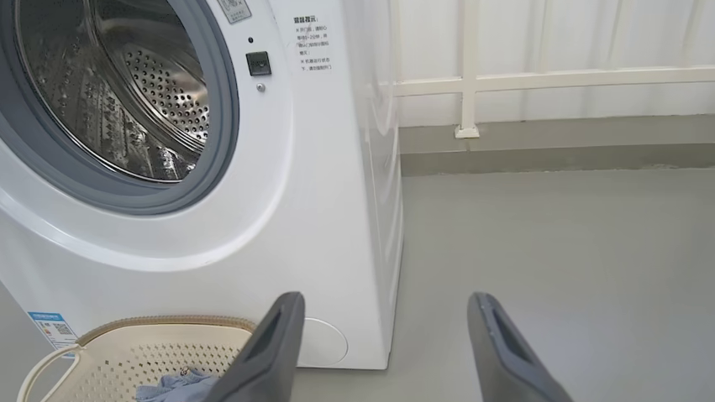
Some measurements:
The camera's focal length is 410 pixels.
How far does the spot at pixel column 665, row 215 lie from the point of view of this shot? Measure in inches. The spot at pixel column 665, row 215 sits about 34.5in away.
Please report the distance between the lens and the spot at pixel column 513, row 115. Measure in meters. Estimated at 1.280m.
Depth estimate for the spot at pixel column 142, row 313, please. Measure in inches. 23.1in, roughly.
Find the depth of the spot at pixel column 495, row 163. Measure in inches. Its depth is about 45.2in.
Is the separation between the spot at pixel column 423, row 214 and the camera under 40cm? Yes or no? No
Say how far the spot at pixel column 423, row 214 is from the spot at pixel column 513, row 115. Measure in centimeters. My estimate is 51.6cm.
